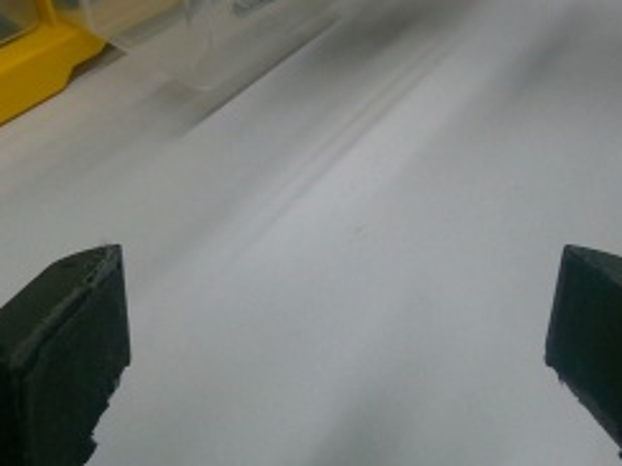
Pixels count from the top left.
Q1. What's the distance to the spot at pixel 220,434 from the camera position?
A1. 16.6 cm

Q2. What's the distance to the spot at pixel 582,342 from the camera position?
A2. 8.9 cm

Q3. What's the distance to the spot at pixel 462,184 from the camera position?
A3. 23.9 cm

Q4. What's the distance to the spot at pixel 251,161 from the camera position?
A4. 24.1 cm

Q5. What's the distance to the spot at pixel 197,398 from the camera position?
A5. 17.3 cm

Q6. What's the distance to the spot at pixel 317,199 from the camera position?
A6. 22.9 cm

